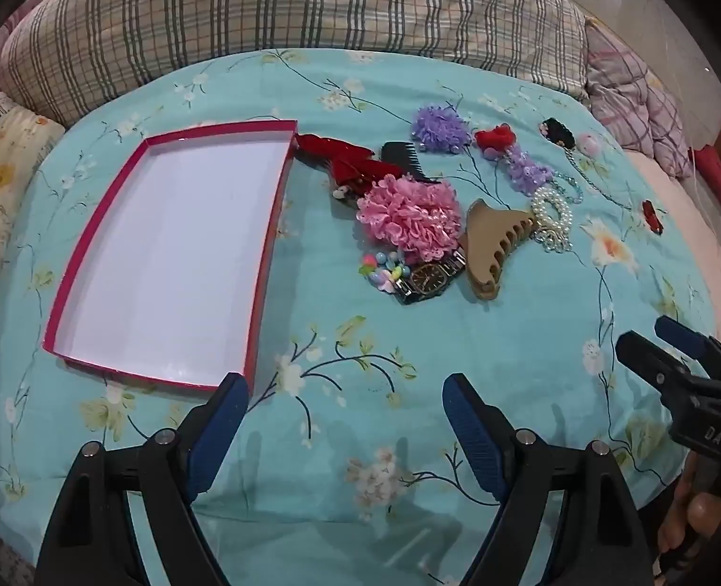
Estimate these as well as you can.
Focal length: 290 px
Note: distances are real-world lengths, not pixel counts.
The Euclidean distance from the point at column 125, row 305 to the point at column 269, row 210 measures 15.7 cm.
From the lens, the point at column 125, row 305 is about 19.1 cm away.
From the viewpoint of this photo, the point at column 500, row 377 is 18.2 cm away.
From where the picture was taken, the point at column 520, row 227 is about 23.4 cm away.
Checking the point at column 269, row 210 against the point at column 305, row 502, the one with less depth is the point at column 305, row 502.
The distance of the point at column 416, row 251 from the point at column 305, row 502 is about 20.1 cm.
